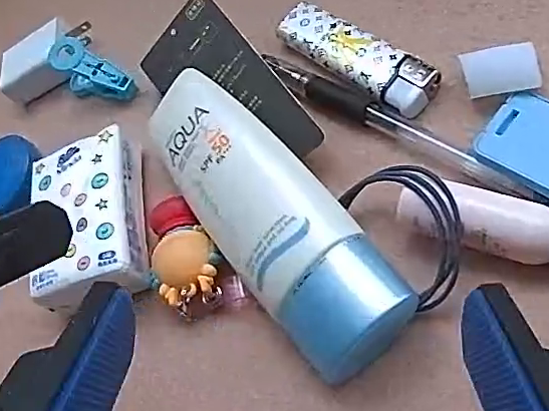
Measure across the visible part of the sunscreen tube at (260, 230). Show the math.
True size ≈ 4.5 cm
Endpoints: (226, 259), (319, 181)
Apparent size = √((319 - 226)² + (259 - 181)²) = 121 px
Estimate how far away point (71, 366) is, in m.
0.09
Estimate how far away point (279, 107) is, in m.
0.25
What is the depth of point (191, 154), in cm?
24.0
